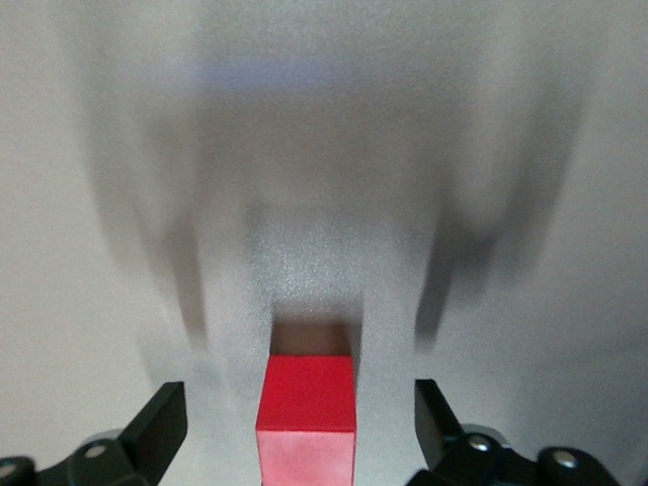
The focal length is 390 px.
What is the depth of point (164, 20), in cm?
11.0
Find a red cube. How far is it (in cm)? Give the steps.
Position in the image: (307, 409)
Endpoints: (257, 420), (355, 420)
Size in pixels = 355 - 257 = 98 px
Actual size ~ 3.4 cm
Distance = focal length * actual size / size in pixels = 390 * 3.4 / 98 = 13.5 cm
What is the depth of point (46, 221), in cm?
14.0
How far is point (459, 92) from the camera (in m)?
0.116
